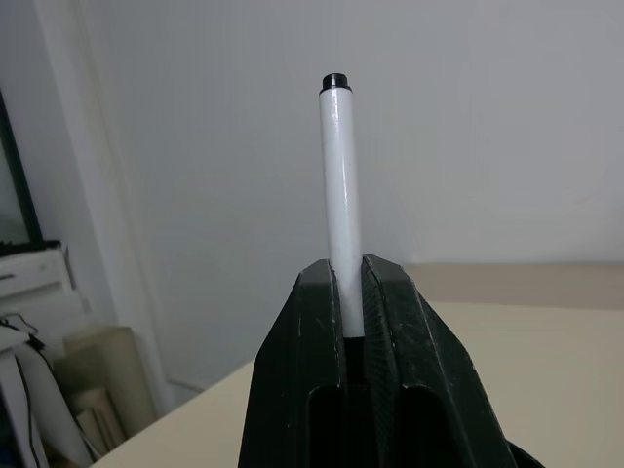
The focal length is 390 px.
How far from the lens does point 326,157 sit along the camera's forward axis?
0.316ft

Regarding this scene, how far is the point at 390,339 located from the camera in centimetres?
6.4

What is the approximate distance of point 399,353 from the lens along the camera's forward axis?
0.060 m

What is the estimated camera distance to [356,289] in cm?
8.8

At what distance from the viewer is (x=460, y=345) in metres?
0.065

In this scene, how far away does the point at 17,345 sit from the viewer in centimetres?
95.0

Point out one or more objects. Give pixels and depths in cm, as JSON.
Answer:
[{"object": "white marker", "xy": [341, 195], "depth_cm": 9.2}]

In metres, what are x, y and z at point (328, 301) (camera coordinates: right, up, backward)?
(0.003, -0.012, -0.073)

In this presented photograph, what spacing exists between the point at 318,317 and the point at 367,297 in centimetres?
1.5

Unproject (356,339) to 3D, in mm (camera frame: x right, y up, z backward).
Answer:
(10, -23, -85)

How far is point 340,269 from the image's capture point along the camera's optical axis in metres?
0.090

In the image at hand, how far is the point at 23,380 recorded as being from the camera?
35.39 inches
